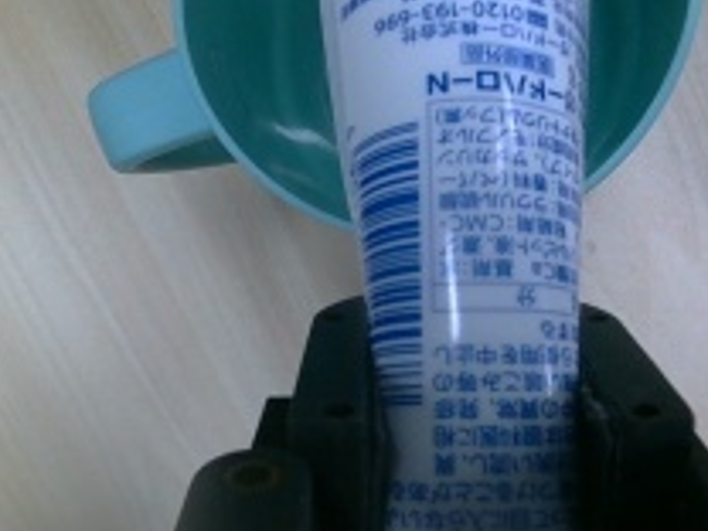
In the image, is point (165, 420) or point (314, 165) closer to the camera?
point (314, 165)

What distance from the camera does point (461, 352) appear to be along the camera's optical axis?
3.27 inches

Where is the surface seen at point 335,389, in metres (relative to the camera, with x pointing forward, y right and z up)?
(0.081, -0.002, -0.014)

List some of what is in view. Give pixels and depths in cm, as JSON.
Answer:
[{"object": "tube", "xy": [457, 124], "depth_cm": 8.6}]

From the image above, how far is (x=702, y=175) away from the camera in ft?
0.695

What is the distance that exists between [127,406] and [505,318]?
19.8 cm

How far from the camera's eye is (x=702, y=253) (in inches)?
8.43

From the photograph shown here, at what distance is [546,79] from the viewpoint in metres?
0.090

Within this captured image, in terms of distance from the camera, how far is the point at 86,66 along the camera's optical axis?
0.241 m

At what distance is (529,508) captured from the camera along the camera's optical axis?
80 millimetres

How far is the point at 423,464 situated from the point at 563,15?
0.058m

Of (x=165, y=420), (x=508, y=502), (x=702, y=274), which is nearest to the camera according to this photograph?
(x=508, y=502)

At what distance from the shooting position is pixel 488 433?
8.1cm

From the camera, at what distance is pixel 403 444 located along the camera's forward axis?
8.4 cm

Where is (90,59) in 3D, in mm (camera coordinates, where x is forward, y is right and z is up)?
(240, -82, 64)

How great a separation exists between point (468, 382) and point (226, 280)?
0.168m

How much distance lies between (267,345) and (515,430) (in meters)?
0.167

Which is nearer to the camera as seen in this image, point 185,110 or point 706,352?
point 185,110
